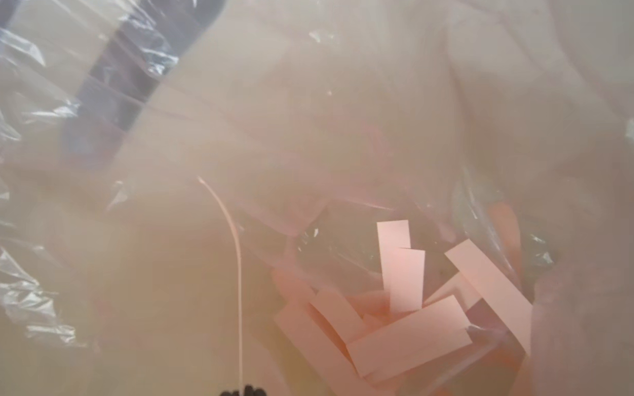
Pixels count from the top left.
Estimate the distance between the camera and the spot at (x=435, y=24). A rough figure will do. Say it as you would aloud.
Thirteen centimetres.
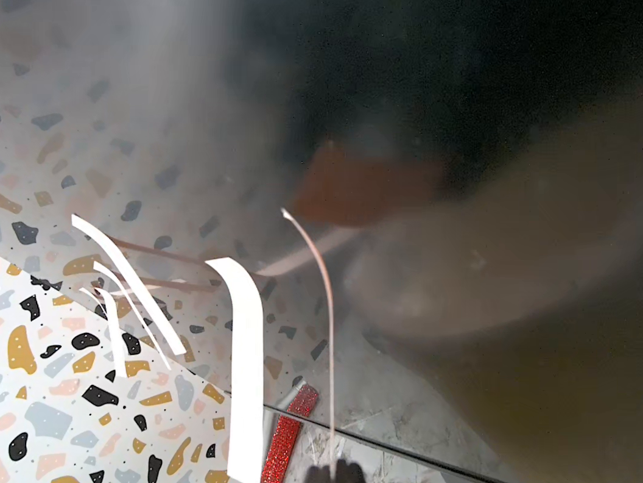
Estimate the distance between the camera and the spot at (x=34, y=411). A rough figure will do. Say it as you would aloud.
Sixty-nine centimetres.
